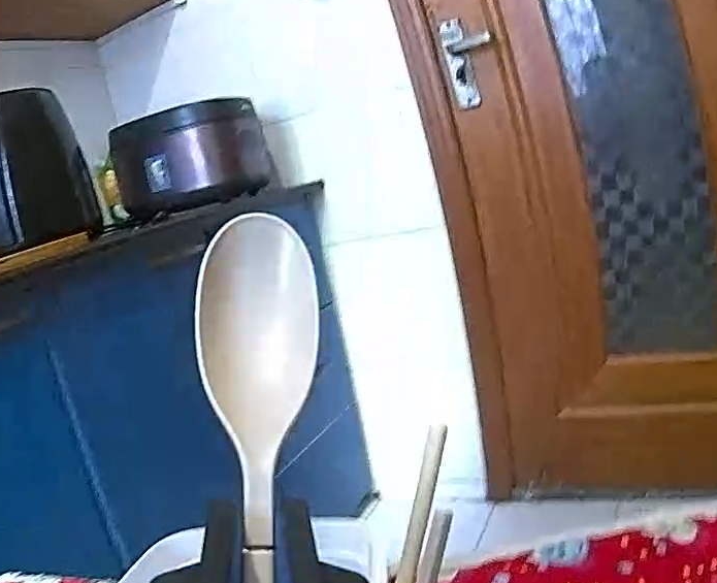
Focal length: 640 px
How far is the spot at [569, 285] from the cream spoon at [258, 342] in meters? A rough figure will do. Reply in plain English.
As the crow flies, the spot at [569, 285] to the cream spoon at [258, 342] is 1.2 m.
How far is the spot at [530, 514] from the spot at [515, 176] in meters? A rough figure will do. Reply in plain English.
As the crow flies, the spot at [530, 514] to the spot at [515, 176] is 0.7 m.
How far is the spot at [400, 125] from the spot at [652, 428] in meters? A rough figure will do. Reply in plain English.
As the crow flies, the spot at [400, 125] to the spot at [652, 428] is 0.8 m.
